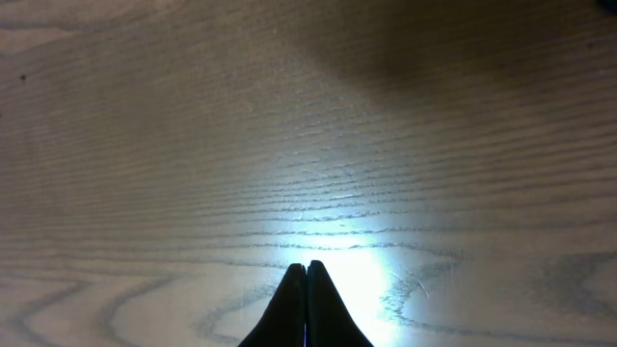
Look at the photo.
3D dist the spot at (274, 86) to the spot at (487, 239) ... 15.1 cm
the spot at (586, 118) to the spot at (98, 31) dist ... 28.4 cm
the spot at (469, 193) camera range ... 17.4 cm
estimated 3D distance, the spot at (310, 56) to the spot at (469, 193) ... 11.7 cm
the spot at (586, 118) distance to camera ... 15.4 cm
